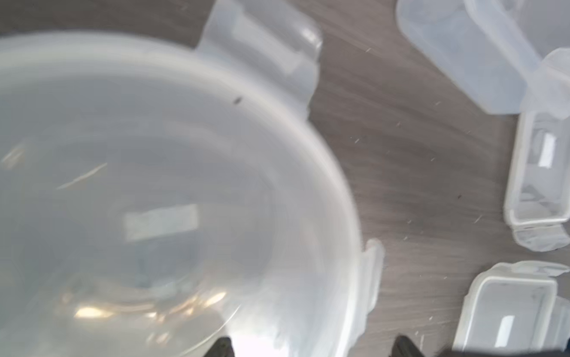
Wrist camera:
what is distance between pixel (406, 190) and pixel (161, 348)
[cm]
21.0 centimeters

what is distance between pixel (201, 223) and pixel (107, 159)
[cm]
5.7 centimeters

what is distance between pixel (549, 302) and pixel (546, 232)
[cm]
12.0 centimeters

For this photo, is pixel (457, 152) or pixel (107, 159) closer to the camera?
pixel (107, 159)

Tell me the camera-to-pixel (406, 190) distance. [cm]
24.4 centimeters

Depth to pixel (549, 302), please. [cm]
38.0 centimeters

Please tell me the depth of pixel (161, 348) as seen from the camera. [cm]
17.1 centimeters

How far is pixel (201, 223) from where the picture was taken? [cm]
17.4 centimeters

